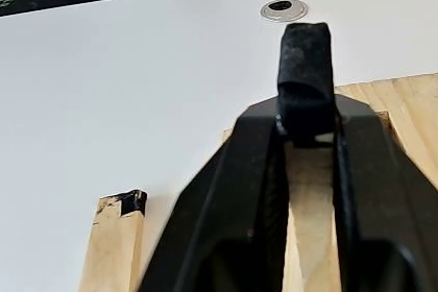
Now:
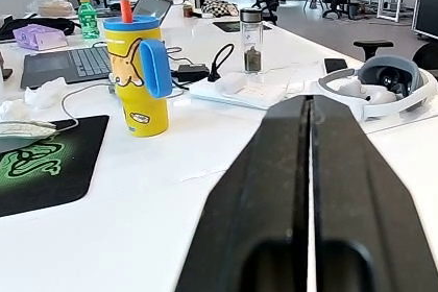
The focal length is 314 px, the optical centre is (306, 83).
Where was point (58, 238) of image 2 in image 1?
[114, 15]
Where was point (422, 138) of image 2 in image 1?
out of view
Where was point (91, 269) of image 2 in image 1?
[142, 32]
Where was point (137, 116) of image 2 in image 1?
out of view
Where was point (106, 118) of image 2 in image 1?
out of view
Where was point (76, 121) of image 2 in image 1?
out of view
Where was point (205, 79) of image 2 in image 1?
out of view
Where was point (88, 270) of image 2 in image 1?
[139, 32]
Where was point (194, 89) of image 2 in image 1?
out of view
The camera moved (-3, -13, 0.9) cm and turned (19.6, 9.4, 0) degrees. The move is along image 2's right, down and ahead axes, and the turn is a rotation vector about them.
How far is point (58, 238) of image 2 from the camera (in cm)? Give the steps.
Match in image 1: (114, 15)
Lens distortion: small
Without the rotation = (114, 15) rotated by (-19.6, -9.4, 0) degrees = (39, 122)
Parallax in y = 122 - 238 = -116 px
Pixels from centre = 122 - 83 = 39 px
Depth = (focal length · move down - pixels from centre · move ahead) / parallax = (314 · (-13) - 39 · 0.9) / (-116) = (-4082 - 35.1) / (-116) = -4117.1 / (-116) = 35.5 cm
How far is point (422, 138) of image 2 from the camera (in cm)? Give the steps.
Match in image 1: out of view, so can't triangulate
Estimated depth ≈ 60.0 cm
